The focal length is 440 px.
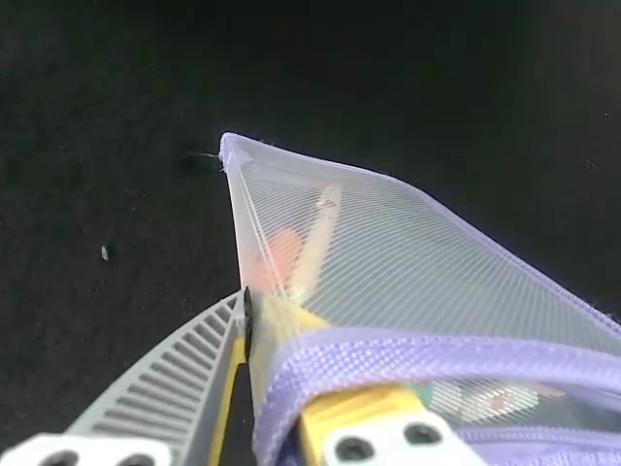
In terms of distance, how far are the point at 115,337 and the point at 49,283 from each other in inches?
1.96

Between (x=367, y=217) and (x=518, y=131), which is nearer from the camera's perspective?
(x=367, y=217)

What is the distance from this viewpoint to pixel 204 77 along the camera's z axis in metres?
0.291

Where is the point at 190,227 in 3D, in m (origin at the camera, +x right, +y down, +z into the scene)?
(-0.069, 0.000, 0.280)

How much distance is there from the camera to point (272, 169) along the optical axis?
0.843ft

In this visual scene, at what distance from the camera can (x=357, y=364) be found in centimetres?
8.8

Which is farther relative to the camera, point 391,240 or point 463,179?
point 463,179

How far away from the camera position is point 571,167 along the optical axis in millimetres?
339

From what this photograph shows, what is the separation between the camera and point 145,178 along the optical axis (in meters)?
0.277

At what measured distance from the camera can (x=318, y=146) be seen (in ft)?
0.989

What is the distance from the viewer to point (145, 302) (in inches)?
10.61

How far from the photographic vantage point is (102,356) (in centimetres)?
26.2

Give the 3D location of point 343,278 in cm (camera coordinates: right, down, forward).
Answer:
(2.1, 2.3, 20.1)

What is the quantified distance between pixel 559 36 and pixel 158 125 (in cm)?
31.5

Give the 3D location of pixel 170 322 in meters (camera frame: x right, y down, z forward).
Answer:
(-0.079, 0.059, 0.271)

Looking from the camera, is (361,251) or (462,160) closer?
(361,251)

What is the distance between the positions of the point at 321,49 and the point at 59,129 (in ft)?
0.585

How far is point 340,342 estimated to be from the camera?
9.2cm

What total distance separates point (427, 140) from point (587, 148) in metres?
0.134

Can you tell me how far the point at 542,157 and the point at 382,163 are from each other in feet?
0.422

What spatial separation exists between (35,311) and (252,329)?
19.1cm
